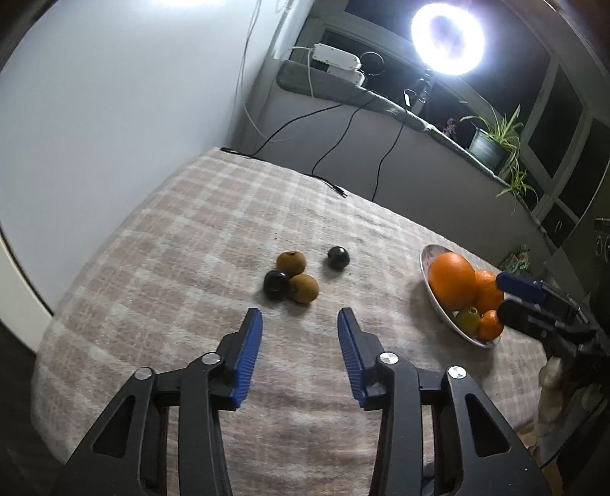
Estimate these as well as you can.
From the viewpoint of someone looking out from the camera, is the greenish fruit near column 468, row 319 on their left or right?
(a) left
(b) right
b
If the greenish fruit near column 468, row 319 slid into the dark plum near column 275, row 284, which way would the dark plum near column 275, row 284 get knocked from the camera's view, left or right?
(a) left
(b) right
a
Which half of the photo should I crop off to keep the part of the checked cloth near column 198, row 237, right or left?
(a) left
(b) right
b
